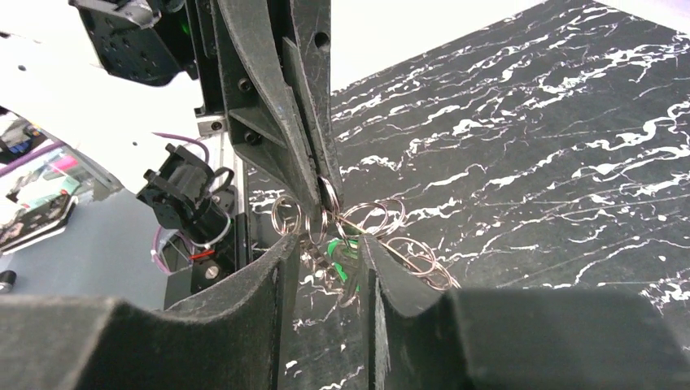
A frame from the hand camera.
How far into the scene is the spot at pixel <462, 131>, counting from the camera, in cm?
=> About 52.1 centimeters.
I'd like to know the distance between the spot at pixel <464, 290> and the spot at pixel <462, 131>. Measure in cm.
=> About 52.2 centimeters.
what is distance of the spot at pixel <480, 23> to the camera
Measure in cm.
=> About 71.5 centimeters.
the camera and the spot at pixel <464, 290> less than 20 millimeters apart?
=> No.
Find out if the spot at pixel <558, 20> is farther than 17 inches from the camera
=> Yes.
